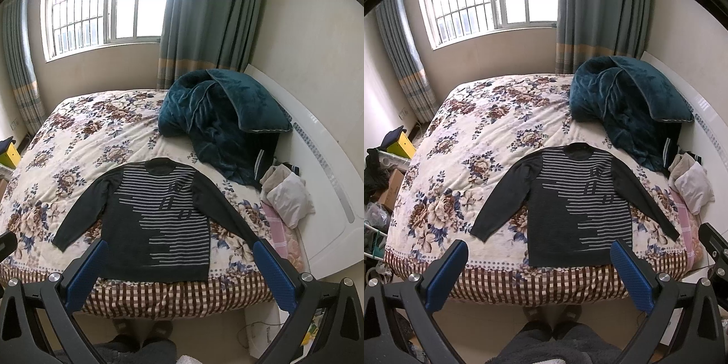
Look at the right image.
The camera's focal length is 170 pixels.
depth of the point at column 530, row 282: 0.548 m
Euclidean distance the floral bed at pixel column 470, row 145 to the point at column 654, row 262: 1.116 m
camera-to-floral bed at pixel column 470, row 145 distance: 0.912 m
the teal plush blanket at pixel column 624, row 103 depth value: 0.885 m
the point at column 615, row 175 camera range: 0.805 m
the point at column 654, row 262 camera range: 0.576 m
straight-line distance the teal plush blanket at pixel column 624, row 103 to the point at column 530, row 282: 1.047 m
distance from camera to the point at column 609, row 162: 0.850 m
